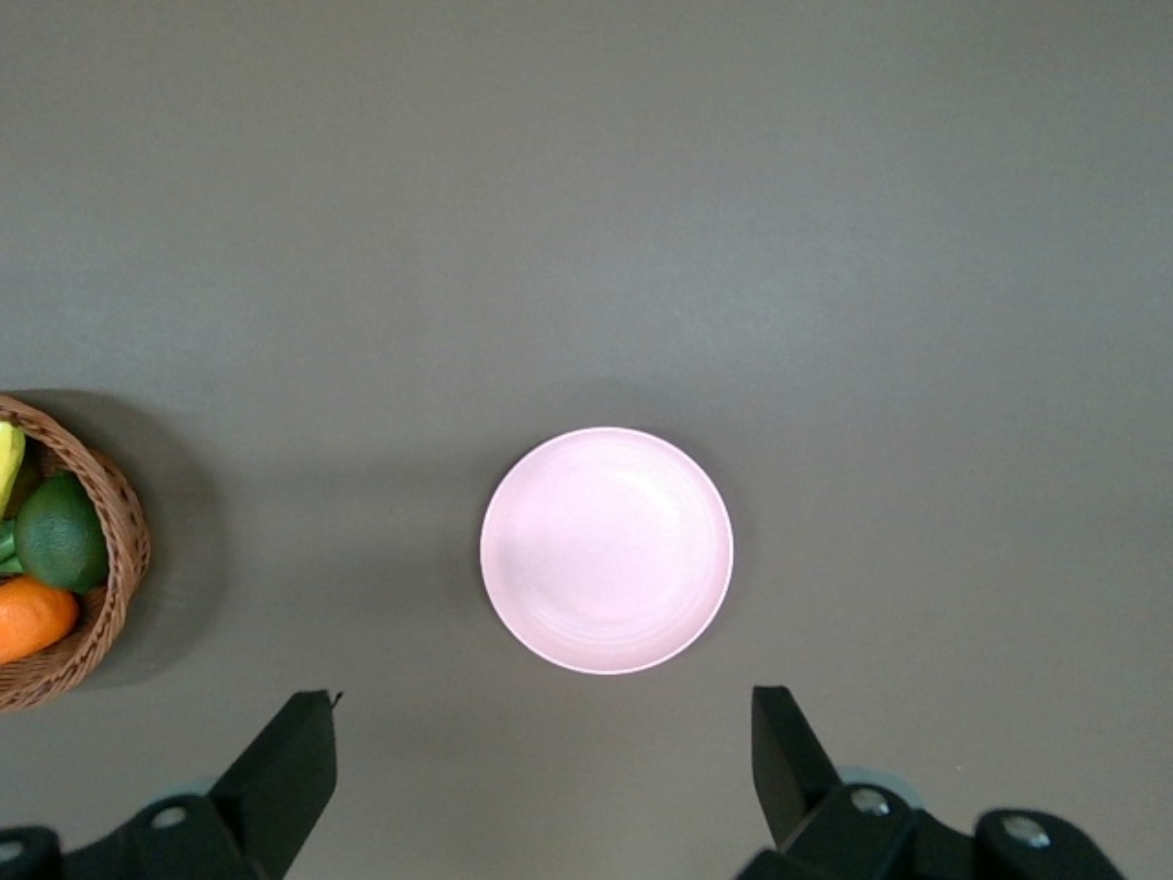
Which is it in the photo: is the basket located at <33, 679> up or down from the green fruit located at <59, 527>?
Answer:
Down
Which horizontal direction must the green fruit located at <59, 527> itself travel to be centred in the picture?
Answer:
Right
